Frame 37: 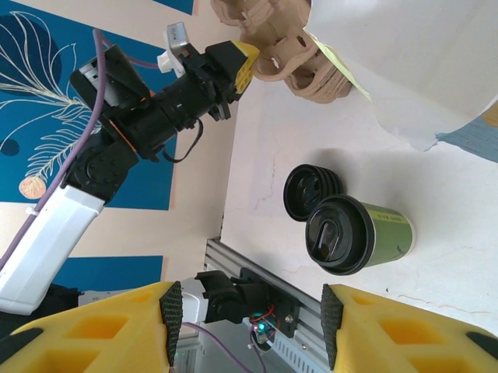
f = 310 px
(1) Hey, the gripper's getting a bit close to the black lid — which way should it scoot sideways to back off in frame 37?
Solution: Left.
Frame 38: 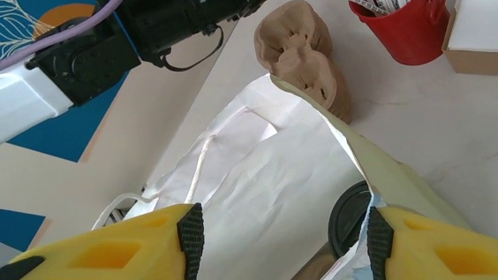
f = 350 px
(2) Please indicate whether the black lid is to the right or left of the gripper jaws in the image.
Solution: Right.
